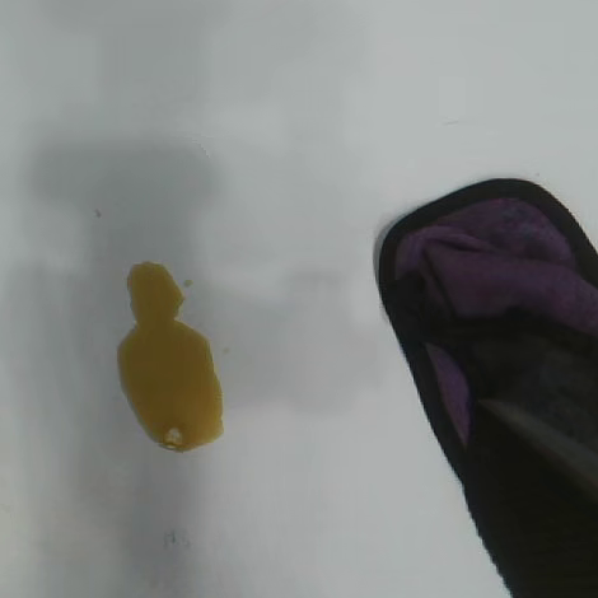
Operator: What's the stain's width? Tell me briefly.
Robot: Close to 4.5 centimeters.
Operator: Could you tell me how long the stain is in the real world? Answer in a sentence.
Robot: I make the stain about 8.8 centimeters.
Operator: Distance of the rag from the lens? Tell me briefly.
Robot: 24.4 centimeters, roughly.
